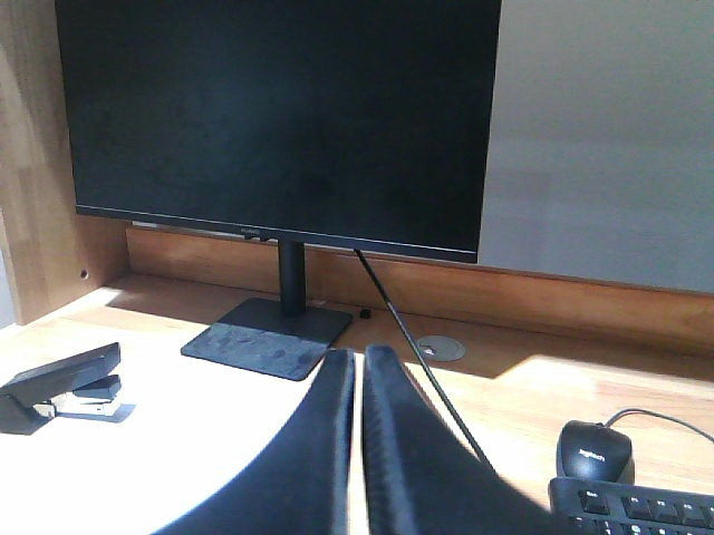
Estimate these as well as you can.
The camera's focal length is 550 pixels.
How far apart, point to point, are the point at (48, 461) and the point at (243, 126) (cm)? Roughly is fine.
approx. 39 cm
Checking: how far is the bright paper at (180, 458) from my camera right now (cm)? Roughly is fine.
approx. 51 cm
What distance is the point at (398, 352) from the camera at (cm)? Roughly is fine.
approx. 71 cm
